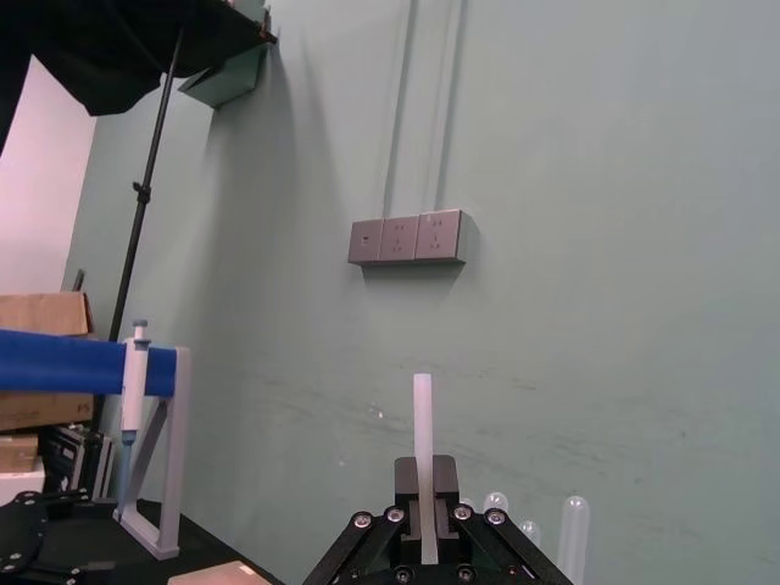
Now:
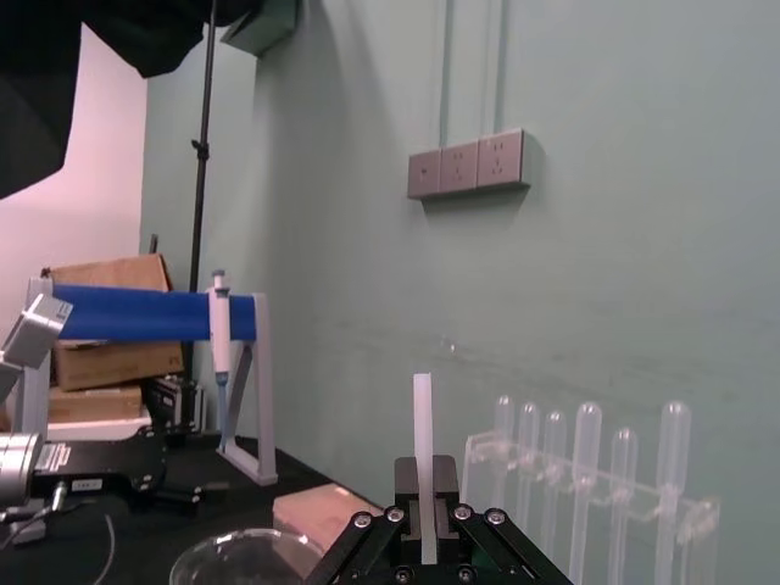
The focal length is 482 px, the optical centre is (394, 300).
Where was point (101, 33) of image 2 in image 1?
[51, 67]
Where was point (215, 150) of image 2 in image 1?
[156, 195]
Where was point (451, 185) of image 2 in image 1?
[391, 255]
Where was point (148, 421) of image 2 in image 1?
[40, 475]
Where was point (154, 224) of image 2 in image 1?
[82, 260]
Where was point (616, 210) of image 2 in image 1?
[542, 293]
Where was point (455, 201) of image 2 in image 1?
[393, 270]
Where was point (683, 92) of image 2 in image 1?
[602, 193]
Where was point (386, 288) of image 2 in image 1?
[319, 349]
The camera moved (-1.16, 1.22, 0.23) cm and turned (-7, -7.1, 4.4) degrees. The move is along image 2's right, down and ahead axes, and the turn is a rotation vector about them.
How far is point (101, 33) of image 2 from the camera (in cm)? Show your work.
Match in image 1: (51, 67)
Lens distortion: small
With the camera's turn undone = (51, 67) rotated by (7, 7.1, -4.4) degrees = (98, 37)
Parallax in y = 37 − 33 = 4 px, too small to triangulate
Depth by eye ≈ 112.6 cm
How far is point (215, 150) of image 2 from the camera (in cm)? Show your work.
Match in image 1: (156, 195)
Lens distortion: small
With the camera's turn undone = (156, 195) rotated by (7, 7.1, -4.4) degrees = (211, 155)
Parallax in y = 155 − 150 = 5 px, too small to triangulate
Depth by eye ≈ 178.0 cm
